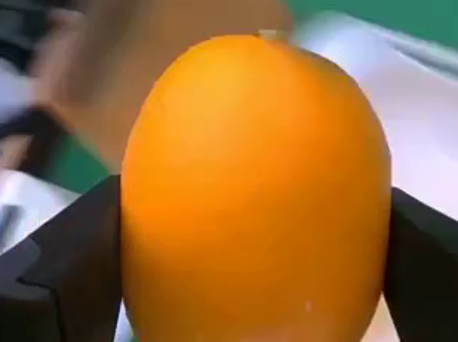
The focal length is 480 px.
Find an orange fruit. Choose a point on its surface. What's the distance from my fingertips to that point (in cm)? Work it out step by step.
Where the fingertips would meet: at (265, 200), depth ~ 10.9 cm
Orange fruit: at (257, 163), depth ~ 7.9 cm
Forward = object depth - fingertip depth = 7.9 - 10.9 = -3.0 cm
Right of the fingertips ~ -0.4 cm
Down from the fingertips ~ -1.1 cm
Distance = sqrt(forward**2 + right**2 + down**2) = sqrt((-3.0)**2 + (-0.4)**2 + (-1.1)**2) = 3.2 cm
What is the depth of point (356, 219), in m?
0.083
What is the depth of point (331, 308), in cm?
8.3
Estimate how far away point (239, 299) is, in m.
0.079
